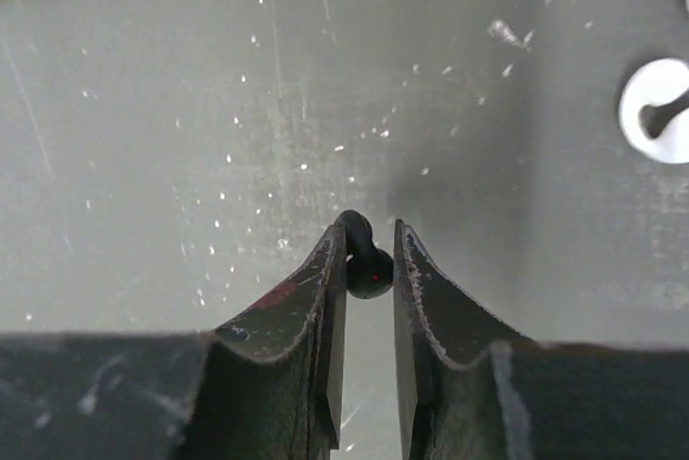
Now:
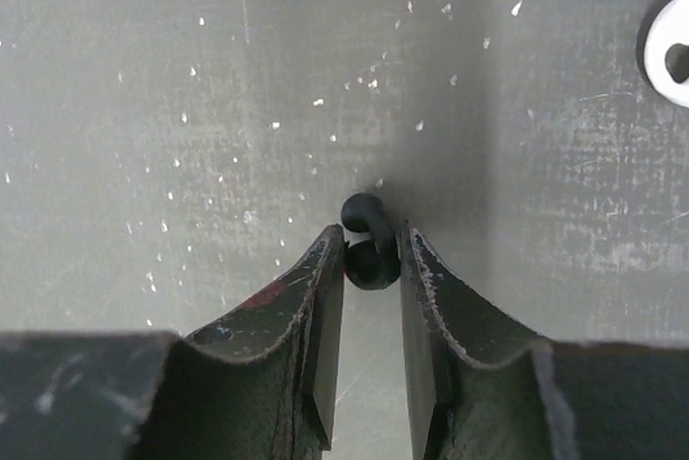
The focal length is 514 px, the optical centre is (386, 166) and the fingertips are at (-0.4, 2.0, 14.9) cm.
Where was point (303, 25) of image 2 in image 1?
[326, 83]
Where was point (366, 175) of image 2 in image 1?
[378, 212]
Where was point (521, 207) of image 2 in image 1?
[514, 246]
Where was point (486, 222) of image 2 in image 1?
[483, 260]
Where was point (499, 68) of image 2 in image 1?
[493, 122]
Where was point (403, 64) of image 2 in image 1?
[410, 117]
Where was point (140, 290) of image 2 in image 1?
[191, 303]
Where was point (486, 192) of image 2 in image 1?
[483, 232]
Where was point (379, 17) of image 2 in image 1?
[389, 77]
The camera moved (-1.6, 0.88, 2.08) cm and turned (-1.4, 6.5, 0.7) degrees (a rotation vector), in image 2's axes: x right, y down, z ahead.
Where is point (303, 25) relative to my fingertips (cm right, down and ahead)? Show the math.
In image 1: (326, 83)
Lens distortion: small
Corrected for the turn = (326, 83) rotated by (1.4, -6.5, -0.7) degrees = (264, 69)
Shift in y = 69 - 25 = 44 px
Pixels from centre = 69 - 166 = -97 px
Depth = (focal length * move down - pixels from centre * move ahead) / shift = (514 * 0.88 - (-97) * 2.08) / 44 = (452.32 - (-201.76)) / 44 = 654.08 / 44 = 14.9 cm
Right of the camera = (x - centre x) * depth / focal length = (303 - 386) * 14.9 / 514 = -2.4 cm
Down from the camera = (y - centre y) * depth / focal length = (25 - 166) * 14.9 / 514 = -4.1 cm
Offset = (right, down, depth) - fingertips = (-2.4, -4.1, 14.9) - (-0.4, 2.0, 14.9) = (-2.0, -6.1, 0.0) cm
Between the fingers? no
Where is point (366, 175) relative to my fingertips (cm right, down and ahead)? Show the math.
In image 1: (378, 212)
Lens distortion: small
Corrected for the turn = (378, 212) rotated by (1.4, -6.5, -0.7) degrees = (320, 200)
Shift in x = 320 - 366 = -46 px
Pixels from centre = 320 - 386 = -66 px
Depth = (focal length * move right - pixels from centre * move ahead) / shift = (514 * (-1.6) - (-66) * 2.08) / (-46) = (-822.4 - (-137.28)) / (-46) = -685.12 / (-46) = 14.9 cm
Right of the camera = (x - centre x) * depth / focal length = (366 - 386) * 14.9 / 514 = -0.6 cm
Down from the camera = (y - centre y) * depth / focal length = (175 - 166) * 14.9 / 514 = 0.3 cm
Offset = (right, down, depth) - fingertips = (-0.6, 0.3, 14.9) - (-0.4, 2.0, 14.9) = (-0.2, -1.7, 0.0) cm
Between the fingers? maybe
